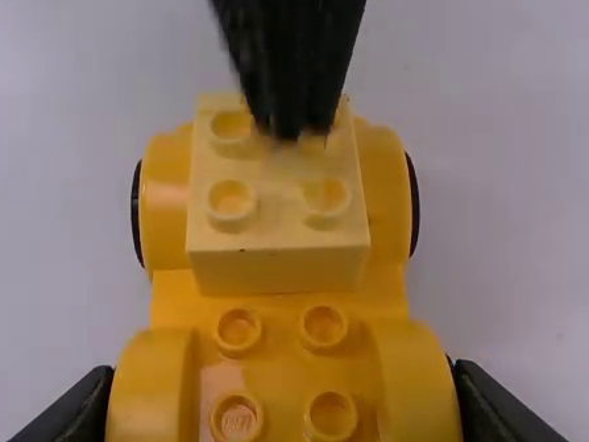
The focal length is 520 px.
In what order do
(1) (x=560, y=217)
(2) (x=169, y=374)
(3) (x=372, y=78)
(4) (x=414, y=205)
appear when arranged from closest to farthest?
(2) (x=169, y=374) < (4) (x=414, y=205) < (1) (x=560, y=217) < (3) (x=372, y=78)

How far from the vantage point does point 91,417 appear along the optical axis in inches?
2.97

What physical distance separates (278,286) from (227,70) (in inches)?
3.77

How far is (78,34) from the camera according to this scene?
0.584 ft

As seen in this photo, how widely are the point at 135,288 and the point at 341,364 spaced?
0.060m

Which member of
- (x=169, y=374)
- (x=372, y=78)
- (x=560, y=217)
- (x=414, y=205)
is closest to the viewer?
(x=169, y=374)

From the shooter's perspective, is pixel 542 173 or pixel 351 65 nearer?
pixel 542 173

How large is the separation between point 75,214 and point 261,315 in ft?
0.231

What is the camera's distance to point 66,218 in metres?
0.137

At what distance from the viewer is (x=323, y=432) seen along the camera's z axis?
0.273 ft

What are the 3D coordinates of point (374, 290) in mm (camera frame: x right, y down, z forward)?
(15, 13, 99)

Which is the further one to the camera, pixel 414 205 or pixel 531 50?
pixel 531 50

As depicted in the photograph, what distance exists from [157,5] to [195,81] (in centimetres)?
4.5

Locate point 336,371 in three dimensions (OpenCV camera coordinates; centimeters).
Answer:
(0.7, 2.5, 8.9)

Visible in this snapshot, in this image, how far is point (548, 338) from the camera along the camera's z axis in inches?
4.67

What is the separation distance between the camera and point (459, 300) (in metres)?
0.123

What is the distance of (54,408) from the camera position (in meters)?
0.075

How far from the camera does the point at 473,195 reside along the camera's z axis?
0.140 meters

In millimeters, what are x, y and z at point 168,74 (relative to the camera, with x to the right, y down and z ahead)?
(-41, -48, 166)

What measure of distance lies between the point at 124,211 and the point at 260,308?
0.060m

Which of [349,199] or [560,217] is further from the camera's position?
[560,217]

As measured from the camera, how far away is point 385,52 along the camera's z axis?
17.1 centimetres

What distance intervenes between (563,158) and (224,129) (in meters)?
0.102
